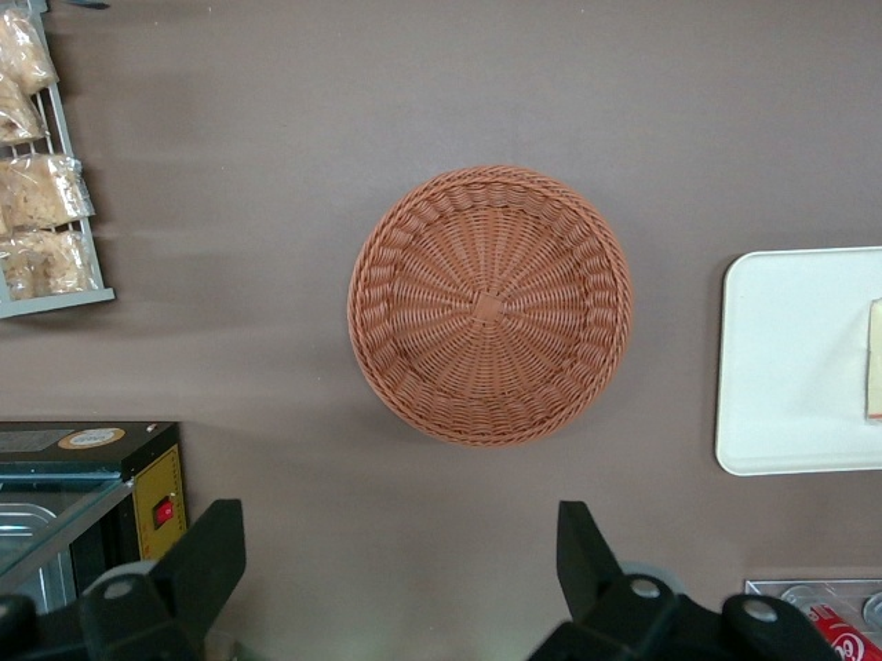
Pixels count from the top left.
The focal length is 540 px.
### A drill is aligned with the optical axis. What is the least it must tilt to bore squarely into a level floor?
10°

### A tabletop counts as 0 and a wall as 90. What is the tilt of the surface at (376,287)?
54°

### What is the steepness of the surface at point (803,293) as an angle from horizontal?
1°

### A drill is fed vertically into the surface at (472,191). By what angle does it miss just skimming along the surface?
30°

